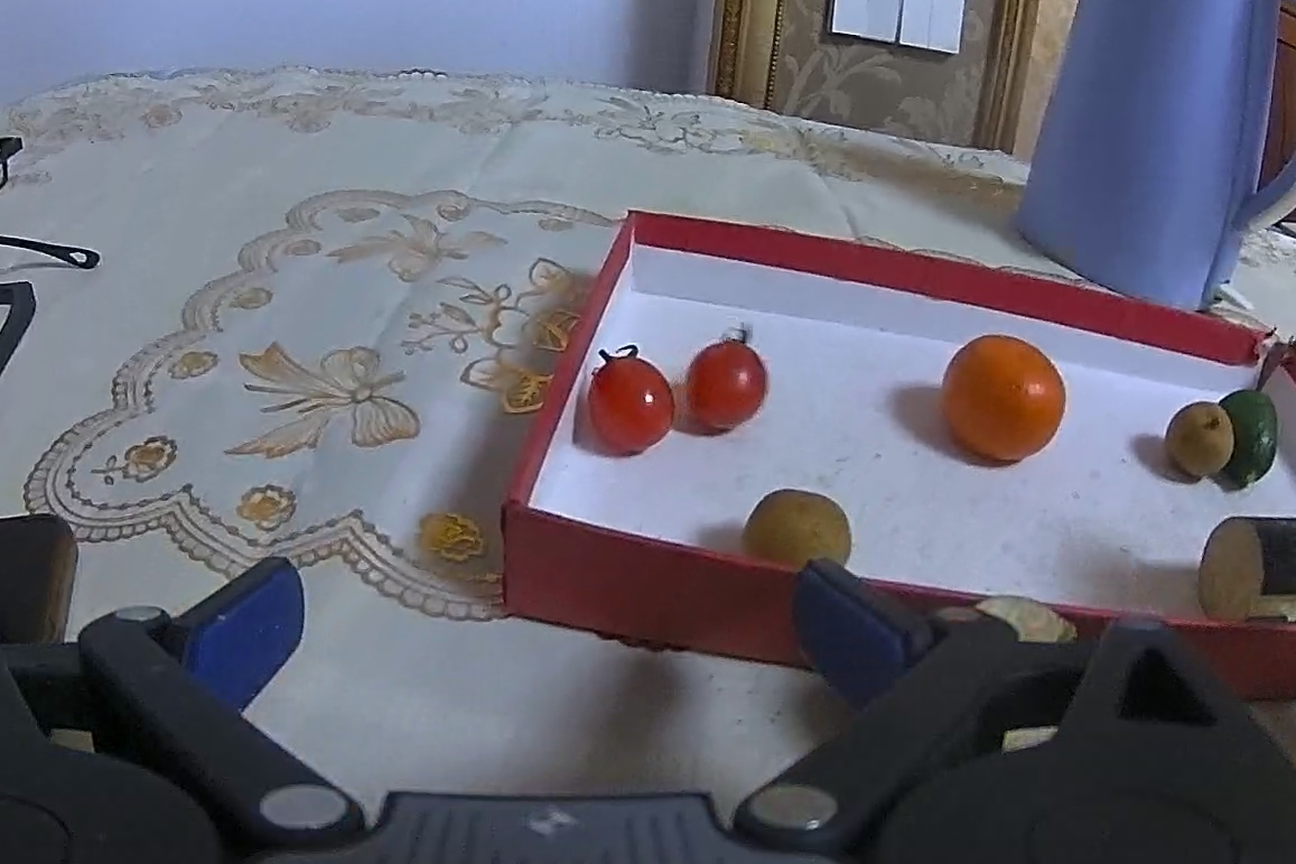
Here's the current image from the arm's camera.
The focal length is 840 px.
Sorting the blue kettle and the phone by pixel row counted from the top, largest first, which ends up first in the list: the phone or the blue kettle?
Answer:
The phone.
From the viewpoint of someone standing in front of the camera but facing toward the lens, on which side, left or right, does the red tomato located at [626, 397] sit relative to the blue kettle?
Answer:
Right.
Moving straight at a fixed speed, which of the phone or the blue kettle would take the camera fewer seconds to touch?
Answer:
The phone.
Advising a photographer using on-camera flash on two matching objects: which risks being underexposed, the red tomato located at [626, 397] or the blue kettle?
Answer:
The blue kettle.
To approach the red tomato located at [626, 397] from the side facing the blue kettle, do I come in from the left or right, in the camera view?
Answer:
Right.
